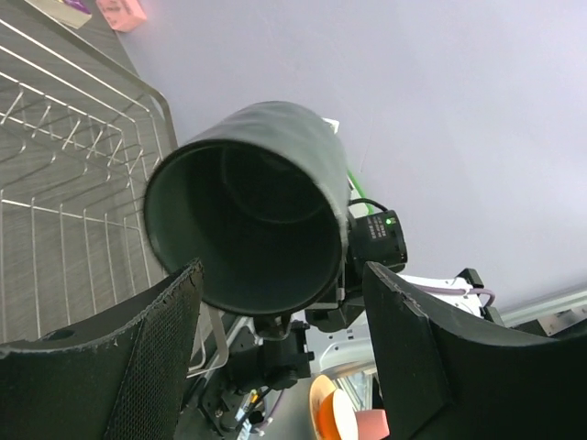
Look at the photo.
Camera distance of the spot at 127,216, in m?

0.529 meters

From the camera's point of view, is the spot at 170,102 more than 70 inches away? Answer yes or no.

No

